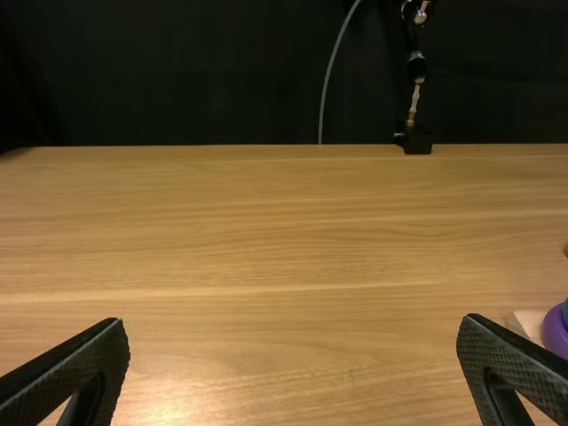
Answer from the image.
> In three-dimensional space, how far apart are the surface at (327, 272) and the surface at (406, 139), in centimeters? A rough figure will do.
The straight-line distance between the surface at (327, 272) and the surface at (406, 139) is 35 centimeters.
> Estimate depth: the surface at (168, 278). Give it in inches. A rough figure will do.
Measured from the camera, the surface at (168, 278) is 13 inches away.
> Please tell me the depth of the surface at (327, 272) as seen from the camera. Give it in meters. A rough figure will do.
Relative to the camera, the surface at (327, 272) sits at a depth of 0.33 meters.
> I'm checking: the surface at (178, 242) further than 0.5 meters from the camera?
No
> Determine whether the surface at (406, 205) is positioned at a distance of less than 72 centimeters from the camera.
Yes
